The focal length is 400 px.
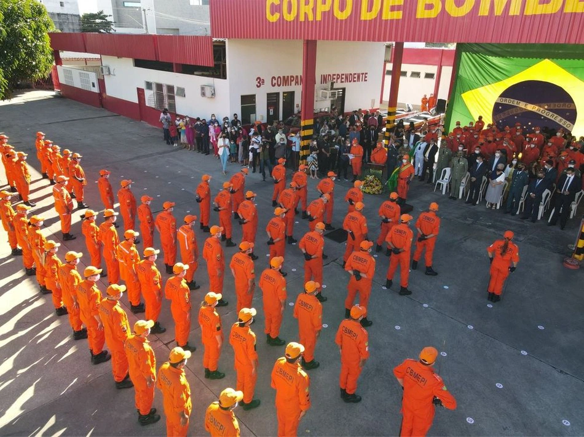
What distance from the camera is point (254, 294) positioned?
841 cm

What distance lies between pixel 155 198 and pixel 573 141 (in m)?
15.0

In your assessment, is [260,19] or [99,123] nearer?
[260,19]

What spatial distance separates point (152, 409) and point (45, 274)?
412cm

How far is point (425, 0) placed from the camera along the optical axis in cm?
1034

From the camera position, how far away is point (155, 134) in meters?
21.7

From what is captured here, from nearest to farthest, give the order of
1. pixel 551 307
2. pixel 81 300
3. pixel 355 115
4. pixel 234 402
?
pixel 234 402 → pixel 81 300 → pixel 551 307 → pixel 355 115

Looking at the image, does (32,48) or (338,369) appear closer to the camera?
(338,369)

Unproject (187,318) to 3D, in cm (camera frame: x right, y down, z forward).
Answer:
(-167, 158, 643)

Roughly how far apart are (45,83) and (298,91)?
27.6 metres

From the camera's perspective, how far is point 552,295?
8461 mm

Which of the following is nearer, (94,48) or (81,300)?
(81,300)

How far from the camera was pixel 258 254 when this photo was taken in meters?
9.89

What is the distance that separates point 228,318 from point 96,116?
2297 cm

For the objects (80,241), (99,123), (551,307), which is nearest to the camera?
(551,307)

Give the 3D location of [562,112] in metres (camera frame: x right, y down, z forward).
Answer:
(11.35, -4.43, 16.95)

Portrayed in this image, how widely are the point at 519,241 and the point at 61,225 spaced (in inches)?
482

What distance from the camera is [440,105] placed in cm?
2562

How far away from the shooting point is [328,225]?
11.4 metres

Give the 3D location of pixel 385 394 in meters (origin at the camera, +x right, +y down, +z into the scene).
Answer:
(1.37, 2.59, 5.96)

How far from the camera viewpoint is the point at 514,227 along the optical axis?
455 inches

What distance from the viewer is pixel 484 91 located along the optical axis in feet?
60.0

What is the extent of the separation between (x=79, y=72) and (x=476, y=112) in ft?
88.1
